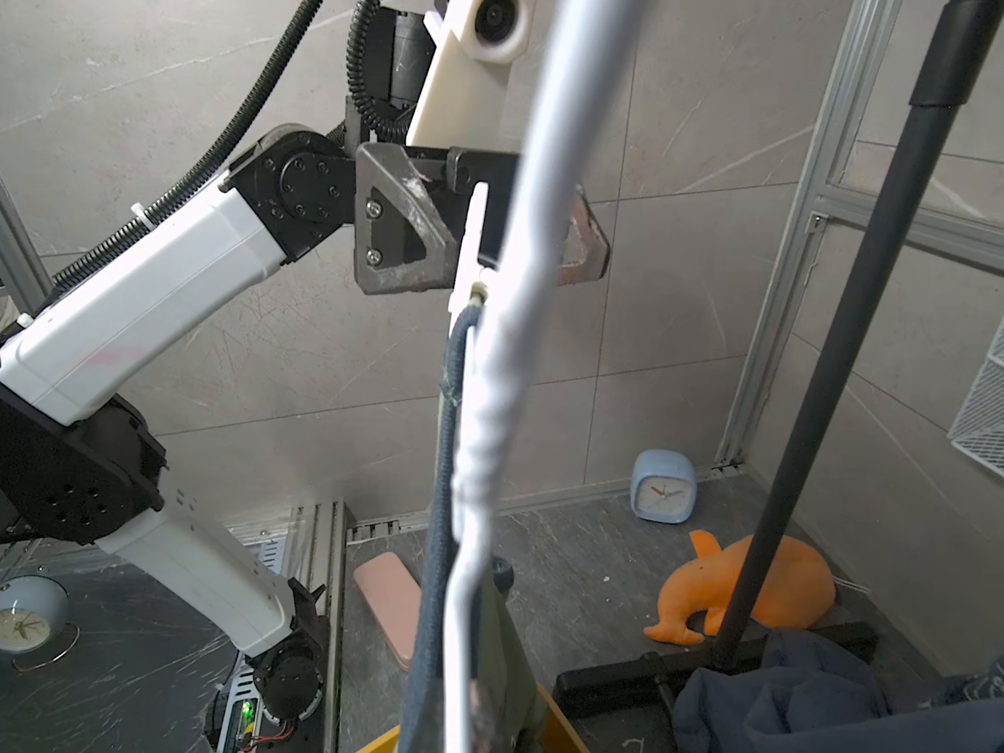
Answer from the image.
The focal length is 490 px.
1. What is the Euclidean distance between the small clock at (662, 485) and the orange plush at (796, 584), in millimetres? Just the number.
206
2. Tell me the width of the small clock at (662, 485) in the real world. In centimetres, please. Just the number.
9.5
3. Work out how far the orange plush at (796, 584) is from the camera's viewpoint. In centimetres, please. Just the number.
58.1
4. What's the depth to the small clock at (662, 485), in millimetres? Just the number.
737
